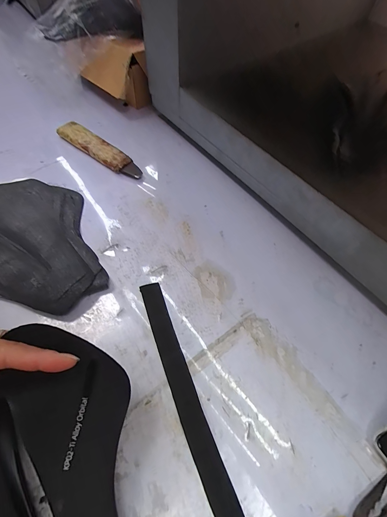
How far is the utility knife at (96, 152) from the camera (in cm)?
46.2
